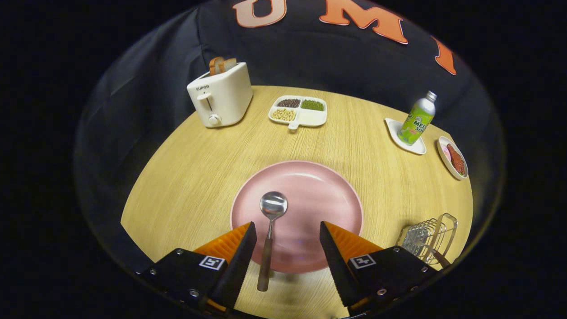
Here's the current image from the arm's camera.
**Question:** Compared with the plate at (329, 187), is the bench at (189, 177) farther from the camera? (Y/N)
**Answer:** Y

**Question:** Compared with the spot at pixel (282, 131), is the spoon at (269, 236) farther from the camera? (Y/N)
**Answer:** N

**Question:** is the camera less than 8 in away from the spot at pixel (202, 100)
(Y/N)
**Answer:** N

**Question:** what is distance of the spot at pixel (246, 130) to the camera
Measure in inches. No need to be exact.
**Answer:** Roughly 15 in from the viewpoint.

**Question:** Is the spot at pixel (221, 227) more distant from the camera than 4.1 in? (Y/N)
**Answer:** Y

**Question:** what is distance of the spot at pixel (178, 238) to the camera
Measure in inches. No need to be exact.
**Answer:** Estimated at 8 in.

